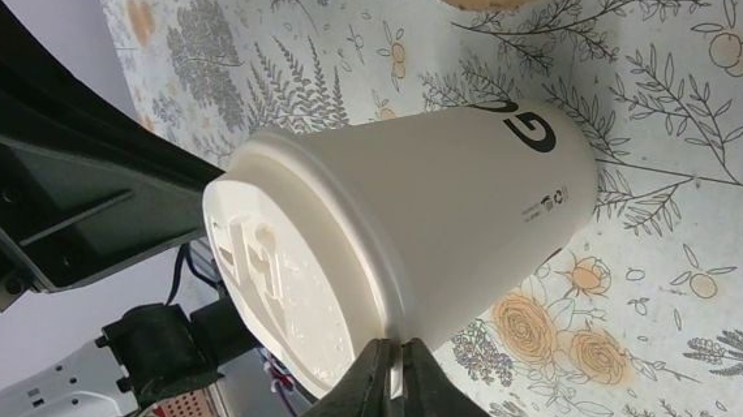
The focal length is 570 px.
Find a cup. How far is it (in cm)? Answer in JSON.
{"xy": [381, 222], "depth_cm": 14.4}
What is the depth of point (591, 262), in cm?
22.9
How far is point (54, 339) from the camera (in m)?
0.77
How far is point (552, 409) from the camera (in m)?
0.29
